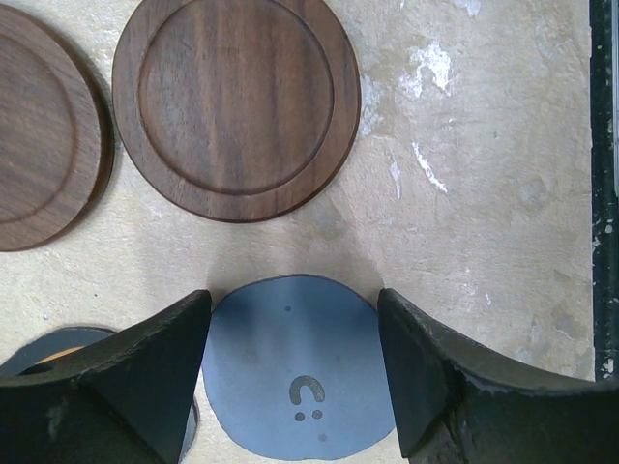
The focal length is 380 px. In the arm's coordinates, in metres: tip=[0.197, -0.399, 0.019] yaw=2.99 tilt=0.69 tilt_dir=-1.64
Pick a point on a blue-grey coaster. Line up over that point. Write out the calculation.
Blue-grey coaster: at (295, 377)
Going straight down, the gripper lands at: (294, 296)
Gap right in the picture ≈ 0.000 m
Gap up in the picture ≈ -0.035 m
Picture right, in the arm's axes = (cos(yaw), sin(yaw)) = (cos(2.99), sin(2.99)) = (-0.989, 0.151)
Picture up, in the arm's axes = (-sin(yaw), cos(yaw)) = (-0.151, -0.989)
Move = gap right × picture right + gap up × picture up = 0.000 × (-0.989, 0.151) + (-0.035) × (-0.151, -0.989) = (0.005, 0.035) m
Target = tip + move = (0.197, -0.399) + (0.005, 0.035) = (0.202, -0.364) m
Distance to move = √(0.005² + 0.035²) = 0.035 m
Lined up before moving (within 0.02 m)? 0.035 ≥ 0.02, so no
